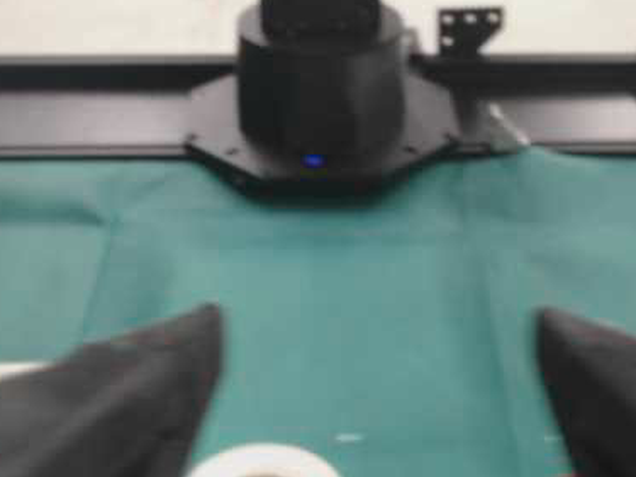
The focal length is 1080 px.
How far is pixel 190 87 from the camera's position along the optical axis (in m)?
0.948

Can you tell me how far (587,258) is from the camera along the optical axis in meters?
0.701

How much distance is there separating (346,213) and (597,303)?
18.8cm

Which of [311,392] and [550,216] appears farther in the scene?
[550,216]

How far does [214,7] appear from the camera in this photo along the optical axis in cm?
315.2

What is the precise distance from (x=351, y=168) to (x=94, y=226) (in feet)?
0.602

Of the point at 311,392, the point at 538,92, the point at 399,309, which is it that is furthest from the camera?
the point at 538,92

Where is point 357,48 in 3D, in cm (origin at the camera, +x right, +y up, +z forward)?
(2.8, 13.4, 76.7)

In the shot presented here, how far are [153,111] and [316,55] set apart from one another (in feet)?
0.663

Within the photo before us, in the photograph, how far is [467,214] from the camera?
753 mm

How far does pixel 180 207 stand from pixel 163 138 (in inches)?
4.70

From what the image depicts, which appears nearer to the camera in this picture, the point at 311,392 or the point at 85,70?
the point at 311,392

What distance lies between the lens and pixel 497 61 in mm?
954

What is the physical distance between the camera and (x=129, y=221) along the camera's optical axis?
2.464 feet

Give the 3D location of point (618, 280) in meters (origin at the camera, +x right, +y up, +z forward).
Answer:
(0.191, -0.027, 0.680)

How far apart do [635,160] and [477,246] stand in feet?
0.593

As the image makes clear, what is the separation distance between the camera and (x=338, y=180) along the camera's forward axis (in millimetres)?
764

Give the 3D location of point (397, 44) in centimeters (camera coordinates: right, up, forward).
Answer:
(5.8, 14.1, 79.1)

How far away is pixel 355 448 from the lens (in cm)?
54.7

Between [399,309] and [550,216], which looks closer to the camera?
[399,309]

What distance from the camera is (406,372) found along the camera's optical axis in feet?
1.971

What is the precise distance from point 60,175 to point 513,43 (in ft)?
7.390

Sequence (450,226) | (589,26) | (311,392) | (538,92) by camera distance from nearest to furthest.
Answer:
(311,392), (450,226), (538,92), (589,26)
